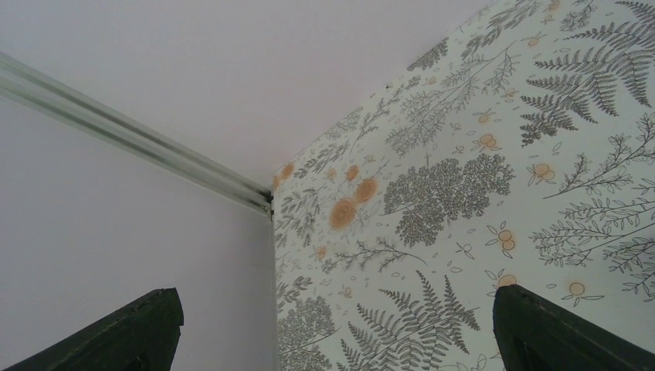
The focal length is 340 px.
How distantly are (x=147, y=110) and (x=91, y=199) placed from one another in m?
0.13

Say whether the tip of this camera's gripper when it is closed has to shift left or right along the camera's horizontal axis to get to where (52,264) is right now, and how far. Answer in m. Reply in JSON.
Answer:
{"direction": "left", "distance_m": 0.262}

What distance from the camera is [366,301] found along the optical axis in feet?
1.08

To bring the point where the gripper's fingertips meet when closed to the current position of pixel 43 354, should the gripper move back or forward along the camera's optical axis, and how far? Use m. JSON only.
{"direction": "back", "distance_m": 0.035}

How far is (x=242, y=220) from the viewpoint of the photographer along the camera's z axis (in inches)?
20.43

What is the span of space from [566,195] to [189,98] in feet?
1.37

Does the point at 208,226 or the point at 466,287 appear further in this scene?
the point at 208,226

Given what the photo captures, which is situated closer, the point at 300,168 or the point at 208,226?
the point at 208,226

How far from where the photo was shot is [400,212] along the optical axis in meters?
0.35

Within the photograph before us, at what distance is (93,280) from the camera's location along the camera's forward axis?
1.076 feet

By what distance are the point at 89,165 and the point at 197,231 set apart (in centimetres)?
14.7

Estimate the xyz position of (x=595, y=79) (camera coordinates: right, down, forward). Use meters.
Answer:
(0.216, -0.085, 0.267)

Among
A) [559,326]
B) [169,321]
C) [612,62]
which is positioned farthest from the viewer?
[612,62]

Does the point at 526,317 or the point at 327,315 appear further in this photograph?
the point at 327,315

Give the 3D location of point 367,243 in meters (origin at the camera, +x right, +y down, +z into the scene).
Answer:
(0.041, 0.062, 0.358)

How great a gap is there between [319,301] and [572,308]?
0.23 meters

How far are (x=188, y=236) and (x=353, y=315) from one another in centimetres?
24.1

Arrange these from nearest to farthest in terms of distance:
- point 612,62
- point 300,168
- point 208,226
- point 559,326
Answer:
point 559,326 → point 612,62 → point 208,226 → point 300,168

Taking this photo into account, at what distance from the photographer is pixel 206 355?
1.217ft

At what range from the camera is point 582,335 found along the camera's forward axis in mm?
62

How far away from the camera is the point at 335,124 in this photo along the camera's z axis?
0.49 m

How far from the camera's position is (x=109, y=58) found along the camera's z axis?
37.6cm

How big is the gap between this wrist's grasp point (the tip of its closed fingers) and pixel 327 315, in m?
0.28

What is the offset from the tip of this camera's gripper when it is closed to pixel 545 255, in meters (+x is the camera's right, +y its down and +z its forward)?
(0.156, 0.017, 0.145)

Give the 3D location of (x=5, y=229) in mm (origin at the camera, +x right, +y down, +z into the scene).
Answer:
(-293, 40, 300)

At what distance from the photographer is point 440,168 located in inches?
13.16

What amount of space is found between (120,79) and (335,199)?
0.970 ft
